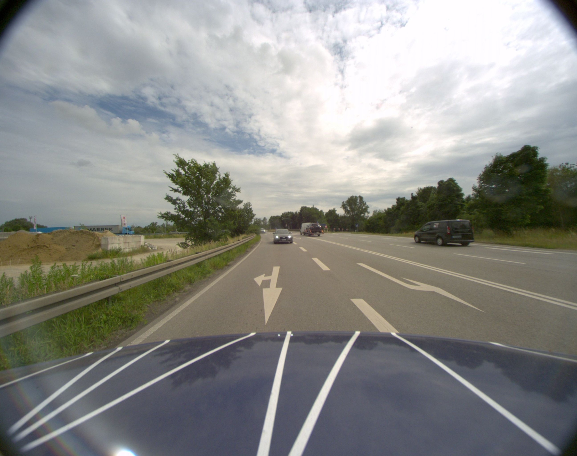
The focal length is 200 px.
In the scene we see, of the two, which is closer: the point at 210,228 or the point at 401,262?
the point at 401,262

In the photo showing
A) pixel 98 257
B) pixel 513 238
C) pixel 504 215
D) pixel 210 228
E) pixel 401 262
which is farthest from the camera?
pixel 98 257

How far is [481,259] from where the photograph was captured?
915 centimetres

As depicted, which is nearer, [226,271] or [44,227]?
[226,271]

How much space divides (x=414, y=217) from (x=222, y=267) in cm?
4139

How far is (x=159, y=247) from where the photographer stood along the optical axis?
37303 millimetres

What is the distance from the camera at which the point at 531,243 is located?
595 inches

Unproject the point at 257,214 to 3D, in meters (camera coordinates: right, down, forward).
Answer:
(-9.03, -4.37, 56.13)

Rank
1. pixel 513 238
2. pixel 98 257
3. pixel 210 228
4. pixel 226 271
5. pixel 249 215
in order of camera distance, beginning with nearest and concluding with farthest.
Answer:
pixel 226 271 → pixel 210 228 → pixel 513 238 → pixel 98 257 → pixel 249 215

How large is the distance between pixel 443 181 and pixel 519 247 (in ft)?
62.2

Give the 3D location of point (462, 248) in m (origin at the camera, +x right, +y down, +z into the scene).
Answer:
(11.24, 1.17, 13.16)

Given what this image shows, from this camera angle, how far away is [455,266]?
7.90 m

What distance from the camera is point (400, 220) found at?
1709 inches

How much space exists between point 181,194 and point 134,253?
1789 cm

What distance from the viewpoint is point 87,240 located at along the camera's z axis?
25650 millimetres

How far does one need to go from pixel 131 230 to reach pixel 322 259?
81821 millimetres

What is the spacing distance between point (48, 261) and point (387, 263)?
3260cm

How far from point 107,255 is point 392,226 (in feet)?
172

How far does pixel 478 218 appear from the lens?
2442 centimetres

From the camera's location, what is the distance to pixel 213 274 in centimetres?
762

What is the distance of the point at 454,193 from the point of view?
28186mm

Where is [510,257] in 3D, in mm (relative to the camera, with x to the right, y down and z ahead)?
(10376, 1275, 9527)

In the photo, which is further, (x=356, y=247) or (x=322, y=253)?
(x=356, y=247)
